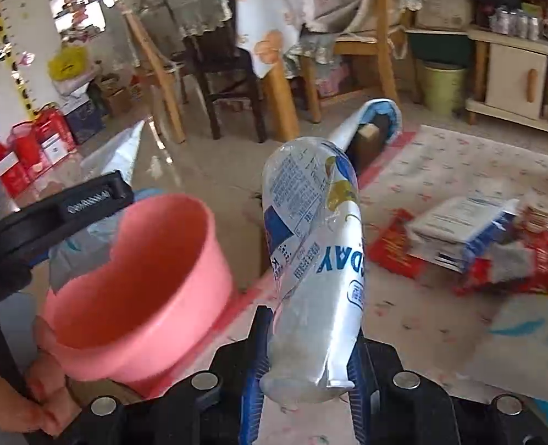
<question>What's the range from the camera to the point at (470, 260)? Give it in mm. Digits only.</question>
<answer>223</answer>
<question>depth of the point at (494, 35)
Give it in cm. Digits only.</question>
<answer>95.8</answer>
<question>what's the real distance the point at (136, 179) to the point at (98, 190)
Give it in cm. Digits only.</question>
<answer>167.9</answer>
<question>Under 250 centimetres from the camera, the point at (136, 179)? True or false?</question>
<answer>true</answer>
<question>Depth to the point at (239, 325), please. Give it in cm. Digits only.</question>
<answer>28.1</answer>
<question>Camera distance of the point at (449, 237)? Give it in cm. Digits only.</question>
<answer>22.5</answer>
